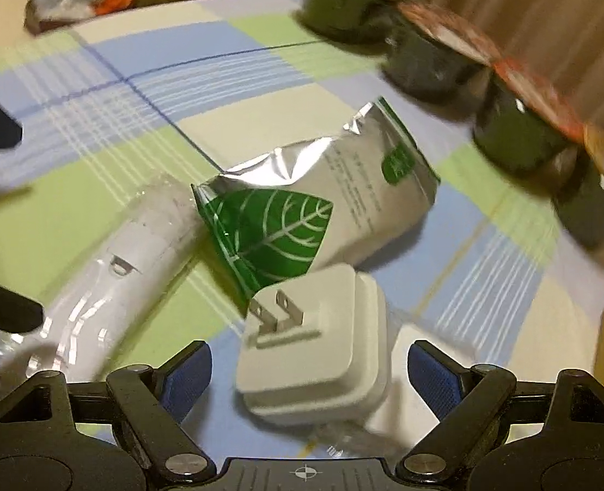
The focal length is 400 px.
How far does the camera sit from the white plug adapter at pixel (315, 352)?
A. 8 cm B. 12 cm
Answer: B. 12 cm
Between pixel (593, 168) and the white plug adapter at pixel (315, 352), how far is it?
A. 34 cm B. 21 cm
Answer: A. 34 cm
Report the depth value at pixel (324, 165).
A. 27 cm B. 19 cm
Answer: B. 19 cm
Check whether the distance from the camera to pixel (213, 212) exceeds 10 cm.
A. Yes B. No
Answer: A. Yes
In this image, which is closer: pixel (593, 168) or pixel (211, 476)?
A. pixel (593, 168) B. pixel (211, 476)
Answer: B. pixel (211, 476)
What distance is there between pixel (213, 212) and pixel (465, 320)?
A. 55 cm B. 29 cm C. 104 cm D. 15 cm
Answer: D. 15 cm
